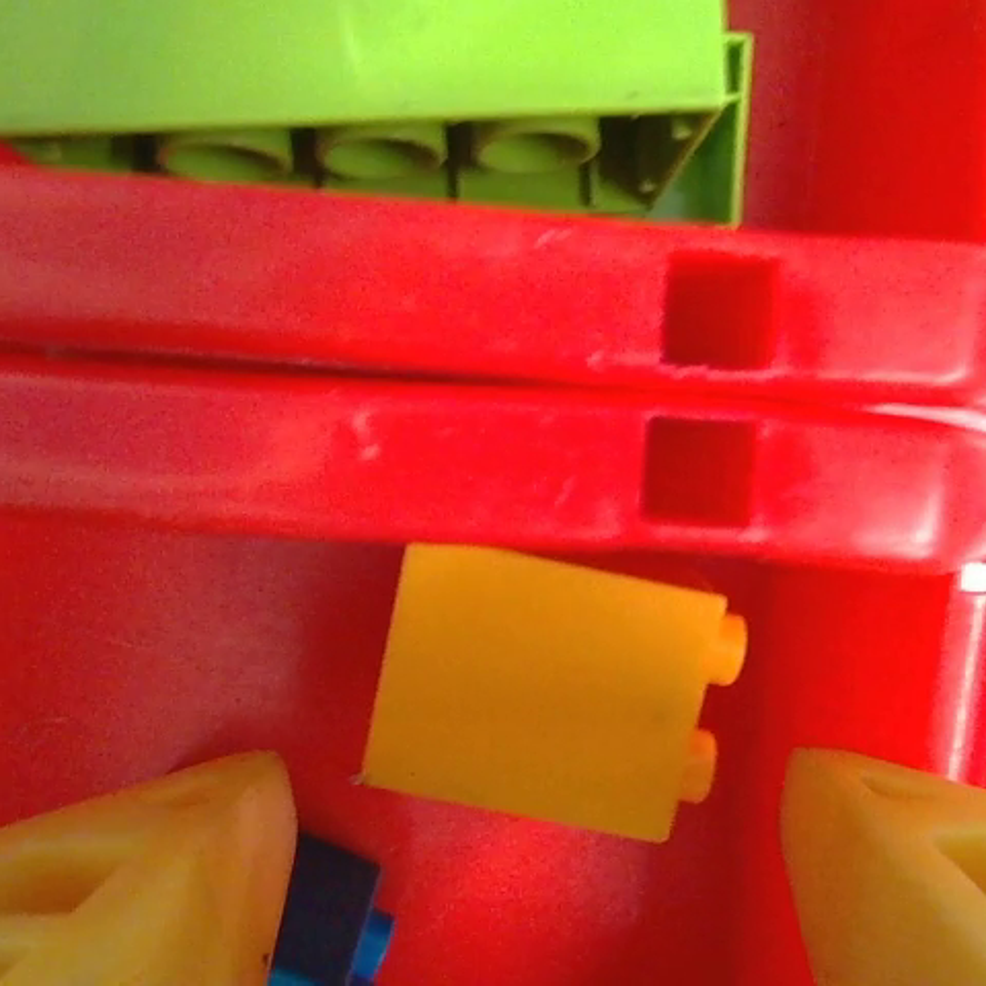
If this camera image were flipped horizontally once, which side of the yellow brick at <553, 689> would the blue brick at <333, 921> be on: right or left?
right
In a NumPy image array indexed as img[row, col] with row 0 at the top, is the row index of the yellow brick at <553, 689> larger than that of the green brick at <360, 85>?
yes
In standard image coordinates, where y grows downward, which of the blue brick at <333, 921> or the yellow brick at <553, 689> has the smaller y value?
the yellow brick
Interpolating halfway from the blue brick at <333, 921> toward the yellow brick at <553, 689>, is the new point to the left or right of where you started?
right
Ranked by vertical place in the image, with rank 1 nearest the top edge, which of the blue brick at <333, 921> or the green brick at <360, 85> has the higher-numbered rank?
the blue brick
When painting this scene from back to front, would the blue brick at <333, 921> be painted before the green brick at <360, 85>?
yes
